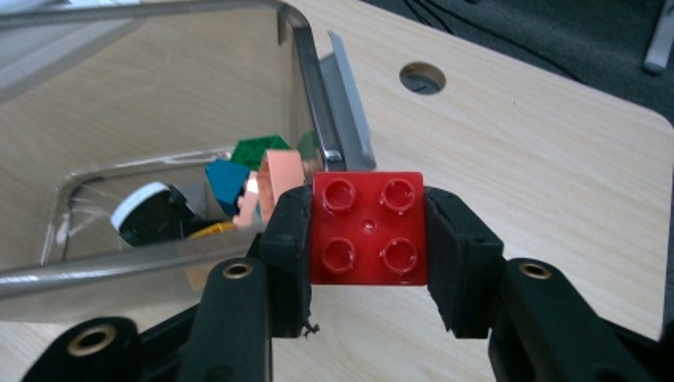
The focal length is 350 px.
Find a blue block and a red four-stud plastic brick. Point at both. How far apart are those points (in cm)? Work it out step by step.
Blue block: pixel (226, 172), depth ≈ 25.9 cm
Red four-stud plastic brick: pixel (367, 212), depth ≈ 9.8 cm
Gap in the image plane ≈ 9.3 cm
Depth gap = 25.9 - 9.8 = 16.1 cm
Straight-line distance = sqrt(gap in the image plane^2 + depth gap^2) = sqrt(9.3^2 + 16.1^2) = 18.6 cm
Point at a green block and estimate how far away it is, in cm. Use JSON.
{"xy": [251, 147], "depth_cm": 28.8}
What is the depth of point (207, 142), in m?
0.311
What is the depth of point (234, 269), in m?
0.073
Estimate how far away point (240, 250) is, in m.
0.134
